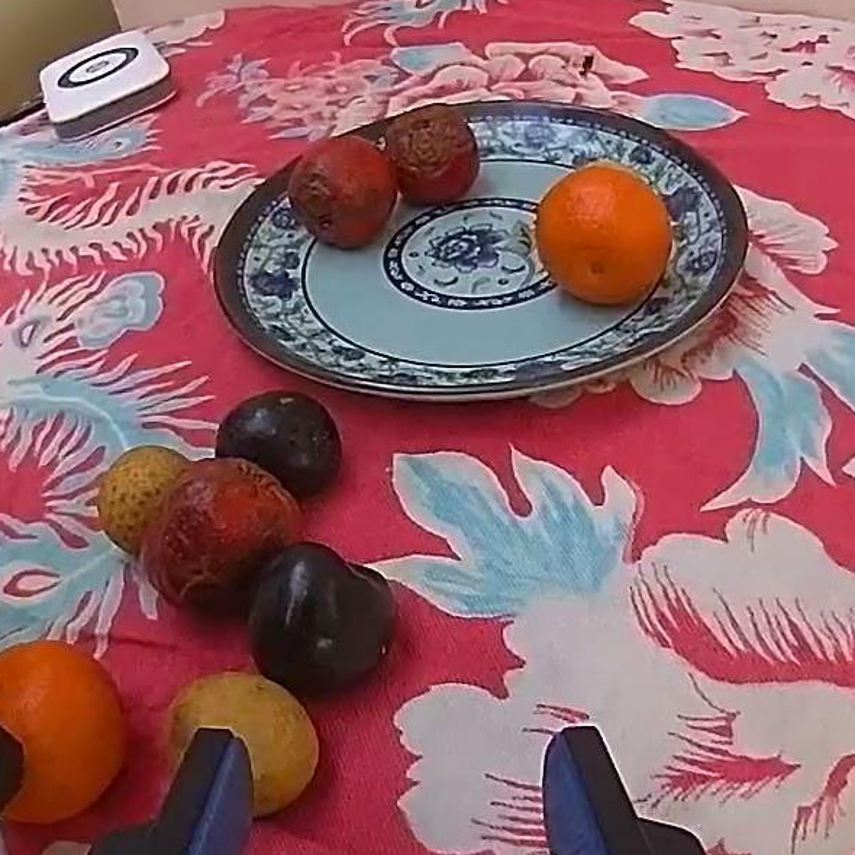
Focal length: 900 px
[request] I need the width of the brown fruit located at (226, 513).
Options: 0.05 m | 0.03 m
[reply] 0.03 m
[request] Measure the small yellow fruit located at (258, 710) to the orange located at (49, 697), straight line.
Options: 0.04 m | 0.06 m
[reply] 0.04 m
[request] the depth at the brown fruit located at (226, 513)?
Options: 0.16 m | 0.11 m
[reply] 0.16 m
